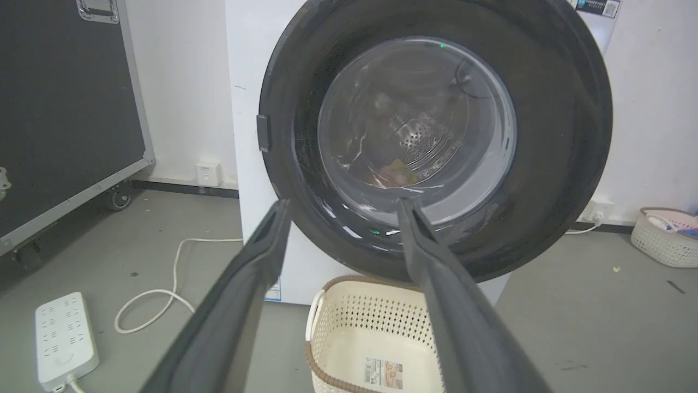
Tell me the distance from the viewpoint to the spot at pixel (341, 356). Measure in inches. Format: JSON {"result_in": 23}
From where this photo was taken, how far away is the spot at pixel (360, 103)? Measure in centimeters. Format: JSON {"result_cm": 49}
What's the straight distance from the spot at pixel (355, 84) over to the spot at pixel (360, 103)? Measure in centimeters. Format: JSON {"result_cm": 4}
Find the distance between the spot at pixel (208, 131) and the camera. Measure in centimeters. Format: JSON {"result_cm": 108}
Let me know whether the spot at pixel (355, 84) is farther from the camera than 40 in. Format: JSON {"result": false}
